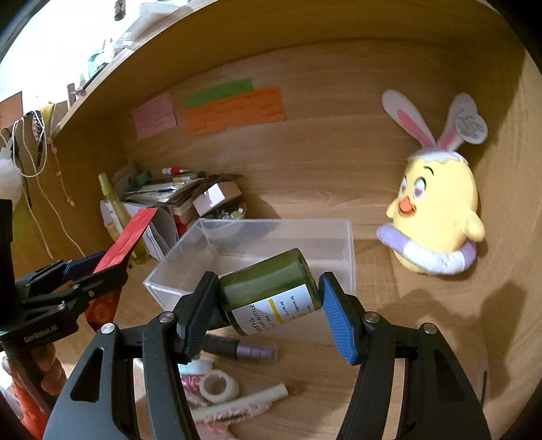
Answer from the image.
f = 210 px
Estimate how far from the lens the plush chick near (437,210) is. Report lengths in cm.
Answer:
~18.8 centimeters
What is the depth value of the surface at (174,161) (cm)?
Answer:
~44.9 centimeters
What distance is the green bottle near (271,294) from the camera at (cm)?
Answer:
~10.1 centimeters
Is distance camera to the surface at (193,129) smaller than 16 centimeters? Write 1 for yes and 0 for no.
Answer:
0
